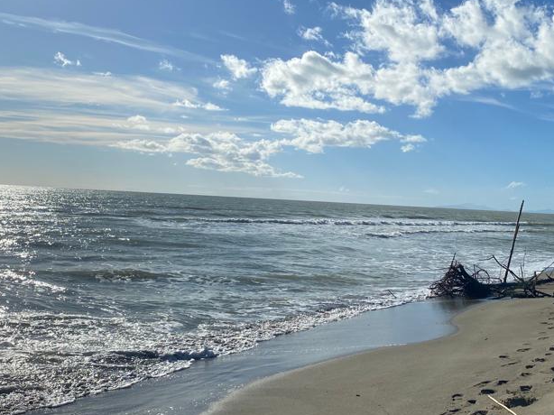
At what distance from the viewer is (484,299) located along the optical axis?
1460 centimetres

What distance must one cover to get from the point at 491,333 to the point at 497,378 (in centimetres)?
385

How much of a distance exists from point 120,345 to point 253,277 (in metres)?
8.45

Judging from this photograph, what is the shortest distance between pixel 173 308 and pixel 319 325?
13.0ft

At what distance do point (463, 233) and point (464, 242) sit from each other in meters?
13.2

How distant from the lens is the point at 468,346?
8.58m

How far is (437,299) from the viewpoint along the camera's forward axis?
14417 millimetres

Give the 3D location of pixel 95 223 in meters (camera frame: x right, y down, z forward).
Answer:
(-15.80, 1.50, 44.27)

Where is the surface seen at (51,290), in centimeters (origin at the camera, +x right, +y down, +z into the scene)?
(-643, 243, 1466)

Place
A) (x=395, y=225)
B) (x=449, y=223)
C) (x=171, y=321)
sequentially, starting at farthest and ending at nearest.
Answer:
1. (x=449, y=223)
2. (x=395, y=225)
3. (x=171, y=321)

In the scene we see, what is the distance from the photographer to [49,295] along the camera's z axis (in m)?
13.9

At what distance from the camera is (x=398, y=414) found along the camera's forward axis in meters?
5.48

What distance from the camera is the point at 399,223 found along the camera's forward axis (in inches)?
2625

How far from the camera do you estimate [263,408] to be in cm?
623

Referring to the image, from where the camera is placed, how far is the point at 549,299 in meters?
13.1

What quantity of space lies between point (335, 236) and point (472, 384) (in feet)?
104

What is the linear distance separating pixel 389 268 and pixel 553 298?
8.49m

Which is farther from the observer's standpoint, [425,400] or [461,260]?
[461,260]

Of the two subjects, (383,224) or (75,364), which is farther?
(383,224)

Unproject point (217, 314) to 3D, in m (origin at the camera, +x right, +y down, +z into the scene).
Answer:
(-1.41, 2.70, 12.02)

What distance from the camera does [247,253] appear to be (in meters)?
24.9

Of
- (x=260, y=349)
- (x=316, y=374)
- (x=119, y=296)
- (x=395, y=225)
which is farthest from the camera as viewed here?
(x=395, y=225)

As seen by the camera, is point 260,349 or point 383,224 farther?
point 383,224
